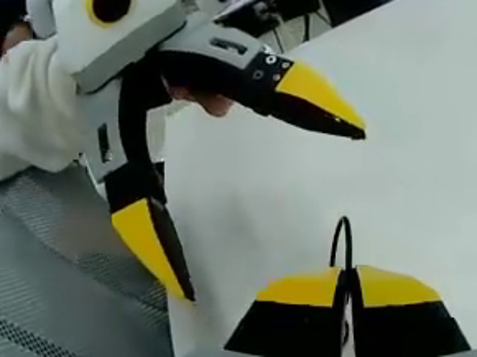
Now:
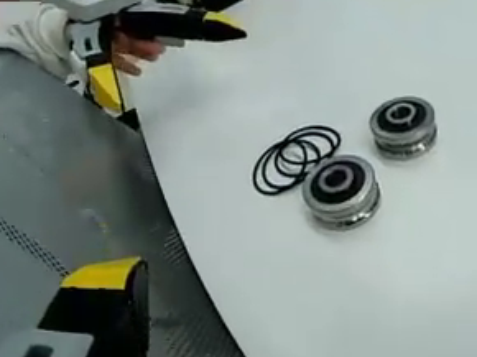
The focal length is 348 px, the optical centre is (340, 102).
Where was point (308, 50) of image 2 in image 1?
[343, 160]
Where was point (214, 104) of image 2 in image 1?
[232, 215]
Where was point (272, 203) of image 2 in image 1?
out of view
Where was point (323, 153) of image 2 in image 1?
hidden
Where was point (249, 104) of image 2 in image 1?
[264, 232]
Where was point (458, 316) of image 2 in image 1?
out of view
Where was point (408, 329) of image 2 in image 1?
out of view
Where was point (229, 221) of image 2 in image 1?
out of view
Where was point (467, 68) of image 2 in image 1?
out of view
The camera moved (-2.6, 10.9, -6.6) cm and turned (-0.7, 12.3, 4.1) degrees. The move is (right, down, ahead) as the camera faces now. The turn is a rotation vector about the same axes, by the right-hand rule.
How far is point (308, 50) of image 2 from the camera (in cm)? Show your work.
In image 1: (343, 160)
Lens distortion: small
With the camera's turn undone = (343, 160) rotated by (0.7, -12.3, -4.1) degrees = (272, 159)
Shift in y = 159 - 50 = 109 px
Pixels from centre = 159 - 102 = 57 px
Depth = (focal length * move down - pixels from centre * move ahead) / shift = (348 * 10.9 - 57 * (-6.6)) / 109 = (3793.2 - (-376.2)) / 109 = 4169.4 / 109 = 38.3 cm
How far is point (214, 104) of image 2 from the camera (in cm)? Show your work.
In image 1: (232, 215)
Lens distortion: too large to triangulate
Estimated depth ≈ 34.0 cm
